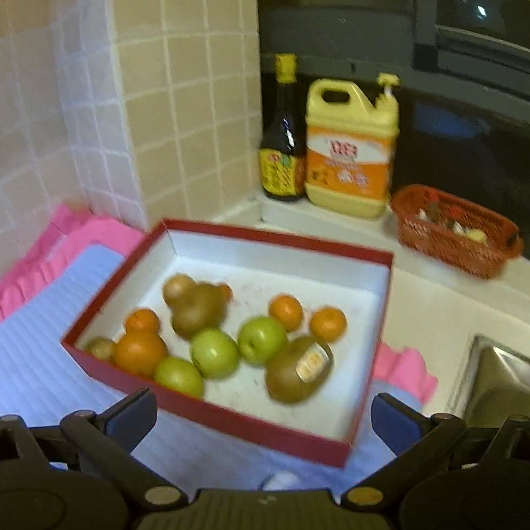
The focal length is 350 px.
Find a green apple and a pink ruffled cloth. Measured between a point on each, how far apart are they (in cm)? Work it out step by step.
Green apple: at (263, 335), depth ≈ 32.6 cm
Pink ruffled cloth: at (72, 230), depth ≈ 51.7 cm
Gap in the image plane ≈ 36.4 cm
Depth gap = 51.7 - 32.6 = 19.1 cm
Total distance = √(gap in the image plane² + depth gap²) = √(36.4² + 19.1²) = 41.1 cm
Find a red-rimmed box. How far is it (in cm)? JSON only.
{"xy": [260, 264], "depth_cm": 44.1}
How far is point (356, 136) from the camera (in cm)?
46.6
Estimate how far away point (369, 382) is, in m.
0.269
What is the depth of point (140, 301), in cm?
43.3
